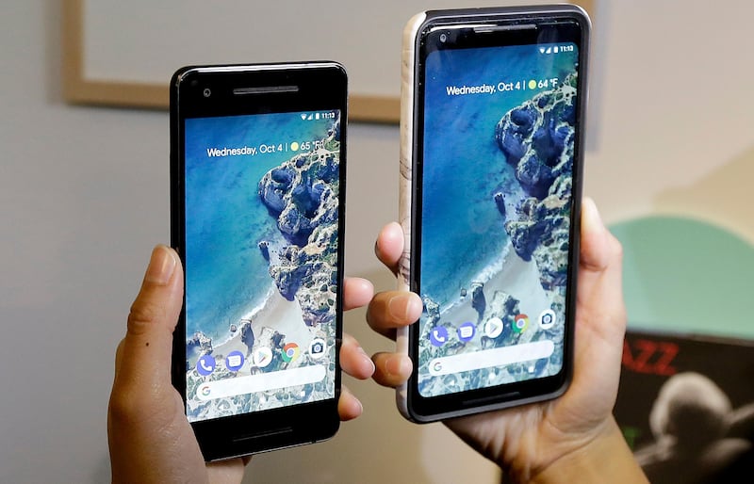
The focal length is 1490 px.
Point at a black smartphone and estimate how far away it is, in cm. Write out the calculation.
Position in the image: (490, 205)
Edge pixels: (479, 411), (501, 8)
Size in the image = √((501 - 479)² + (411 - 8)²) = 404 px
True size ≈ 15.6 cm
Depth = focal length · true size / size in the image = 1490 · 15.6 / 404 = 57.5 cm
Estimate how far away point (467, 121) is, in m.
0.562
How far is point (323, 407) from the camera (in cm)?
57.7
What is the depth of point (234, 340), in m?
0.557
